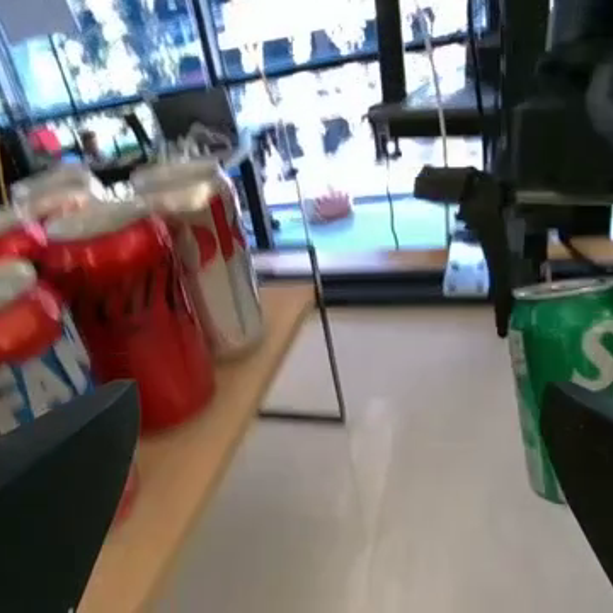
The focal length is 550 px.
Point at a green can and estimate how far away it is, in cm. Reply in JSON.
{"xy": [574, 331], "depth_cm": 27.7}
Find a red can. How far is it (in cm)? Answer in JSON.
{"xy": [113, 269], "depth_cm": 25.8}
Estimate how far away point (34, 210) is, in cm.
35.8
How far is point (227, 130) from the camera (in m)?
2.282
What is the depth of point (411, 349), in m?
0.588
